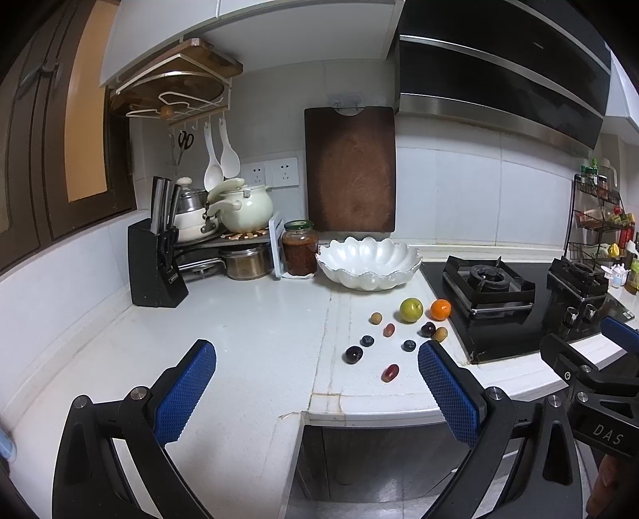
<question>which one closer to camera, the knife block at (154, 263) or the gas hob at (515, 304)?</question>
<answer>The gas hob</answer>
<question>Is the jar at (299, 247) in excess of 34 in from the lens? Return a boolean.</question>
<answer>False</answer>
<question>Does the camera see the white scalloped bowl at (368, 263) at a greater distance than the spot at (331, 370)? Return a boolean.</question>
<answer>True</answer>
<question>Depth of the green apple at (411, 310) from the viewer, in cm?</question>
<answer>Around 44.2 cm</answer>
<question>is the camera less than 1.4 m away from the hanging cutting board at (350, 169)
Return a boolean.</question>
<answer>True</answer>
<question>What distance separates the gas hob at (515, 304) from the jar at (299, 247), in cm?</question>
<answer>Around 57.4 cm</answer>
